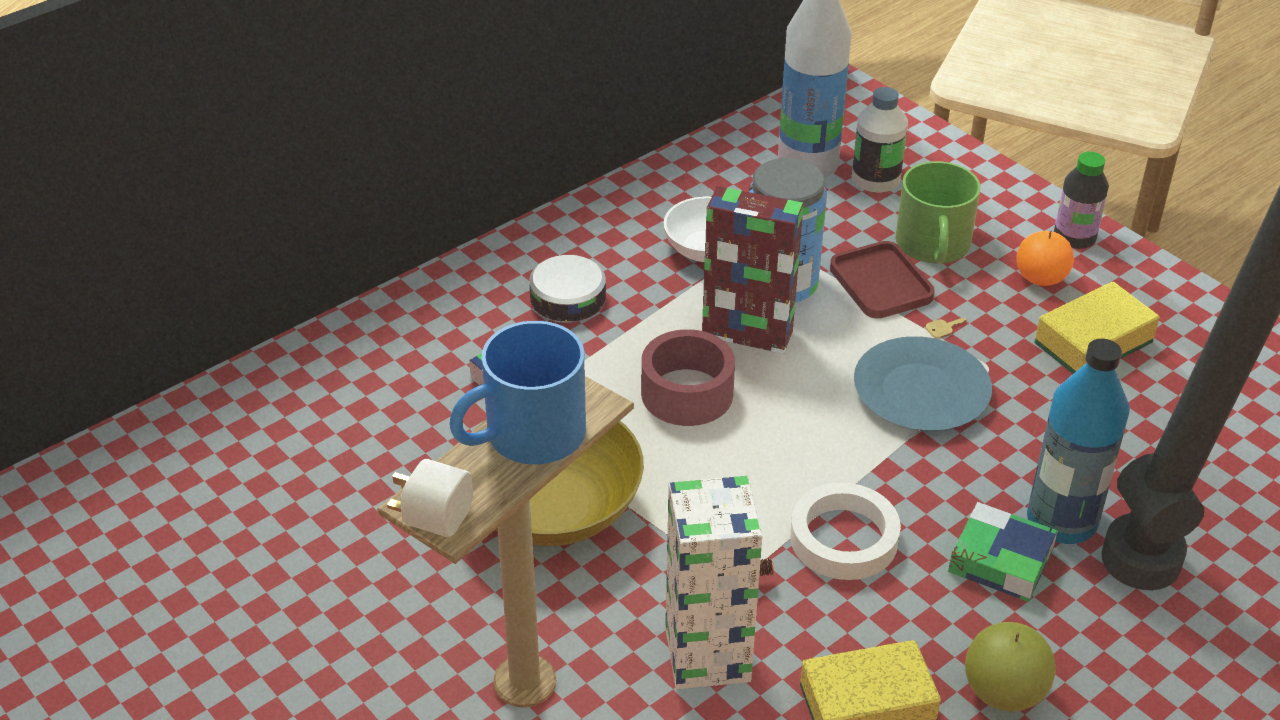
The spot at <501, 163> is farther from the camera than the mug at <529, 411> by 77 centimetres.
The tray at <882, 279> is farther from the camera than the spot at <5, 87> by 38 centimetres.
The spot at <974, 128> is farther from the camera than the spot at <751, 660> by 198 centimetres.
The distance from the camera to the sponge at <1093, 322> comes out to 186 centimetres.
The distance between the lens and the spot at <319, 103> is 184 centimetres.
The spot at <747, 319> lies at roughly 186 centimetres from the camera.
